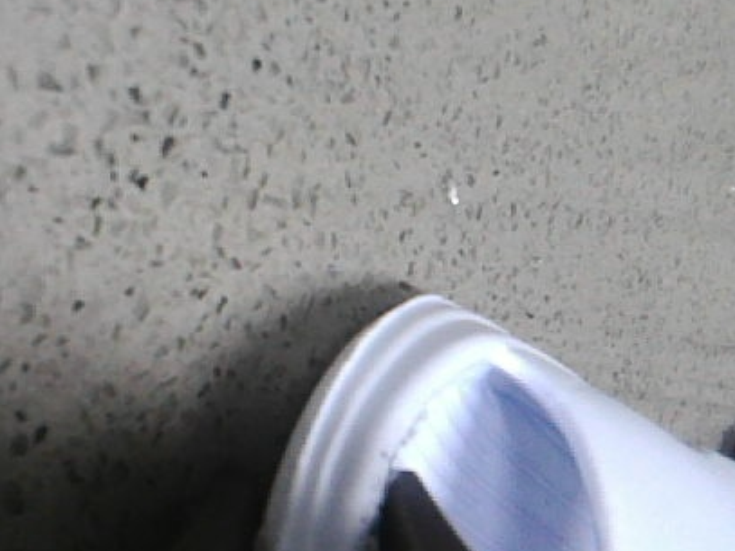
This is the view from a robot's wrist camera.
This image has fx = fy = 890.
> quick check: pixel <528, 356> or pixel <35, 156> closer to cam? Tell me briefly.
pixel <35, 156>
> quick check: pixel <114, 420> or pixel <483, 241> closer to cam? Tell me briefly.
pixel <114, 420>
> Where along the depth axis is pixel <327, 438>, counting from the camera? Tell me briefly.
Somewhere near 104 mm.
